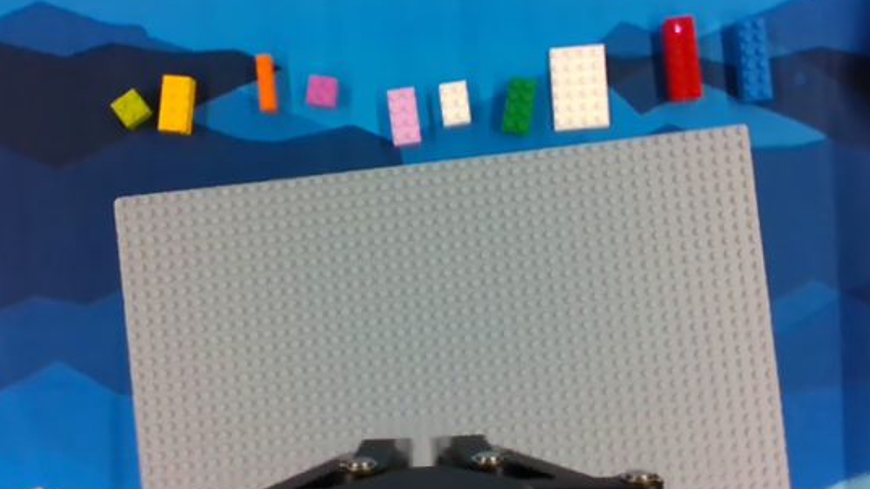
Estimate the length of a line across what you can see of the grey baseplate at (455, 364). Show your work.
True size ≈ 32.0 cm
Opposite edges: (135, 399), (769, 331)
Size in the image = √((769 - 135)² + (399 - 331)²) = 638 px
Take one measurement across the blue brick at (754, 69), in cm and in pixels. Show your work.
True size ≈ 4.0 cm
Opposite edges: (752, 20), (756, 101)
Size in the image = √((756 - 752)² + (101 - 20)²) = 81 px
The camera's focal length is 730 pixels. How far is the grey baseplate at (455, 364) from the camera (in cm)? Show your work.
Depth = focal length × true size / size in the image = 730 × 32.0 / 638 = 36.6 cm
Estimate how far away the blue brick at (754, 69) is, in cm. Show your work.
Depth = focal length × true size / size in the image = 730 × 4.0 / 81 = 36.0 cm
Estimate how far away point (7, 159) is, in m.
0.380
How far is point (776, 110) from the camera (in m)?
0.363
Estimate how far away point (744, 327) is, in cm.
36.1
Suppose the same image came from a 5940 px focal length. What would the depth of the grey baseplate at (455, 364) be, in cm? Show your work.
Depth = focal length × true size / size in the image = 5940 × 32.0 / 638 = 297.9 cm
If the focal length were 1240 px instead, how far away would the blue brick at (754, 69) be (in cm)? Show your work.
Depth = focal length × true size / size in the image = 1240 × 4.0 / 81 = 61.2 cm
